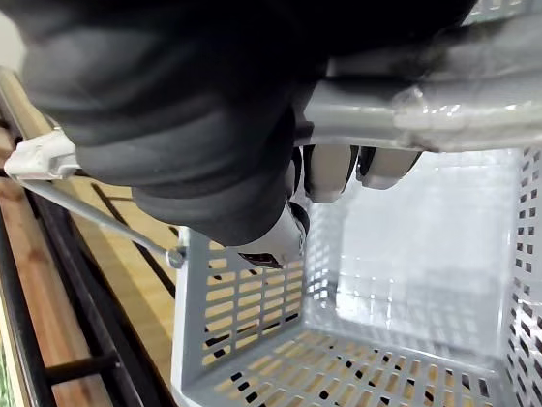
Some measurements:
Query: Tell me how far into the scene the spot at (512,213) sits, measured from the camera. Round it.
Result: That's 27 cm.
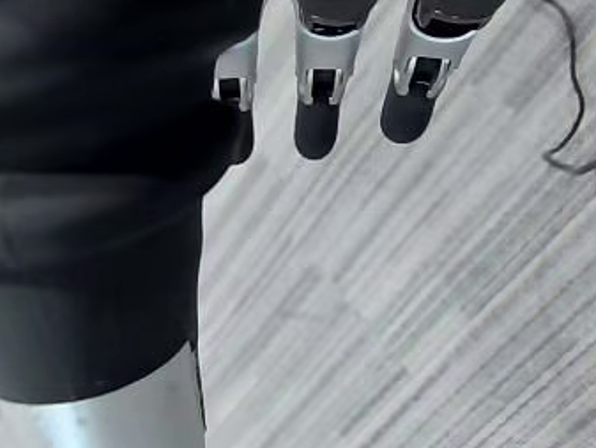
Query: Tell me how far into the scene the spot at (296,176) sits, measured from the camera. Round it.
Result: That's 91 cm.
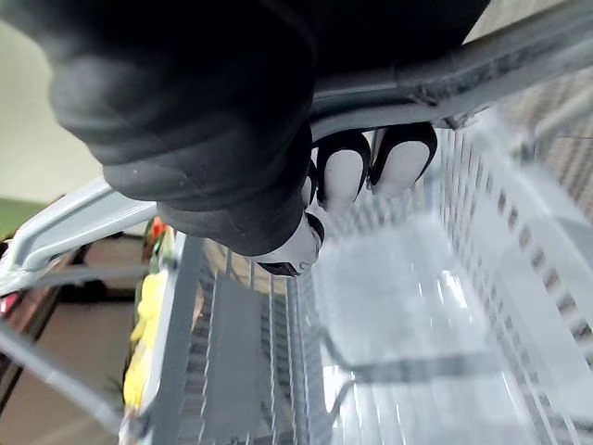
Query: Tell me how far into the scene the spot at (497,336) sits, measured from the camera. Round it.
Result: That's 28 cm.
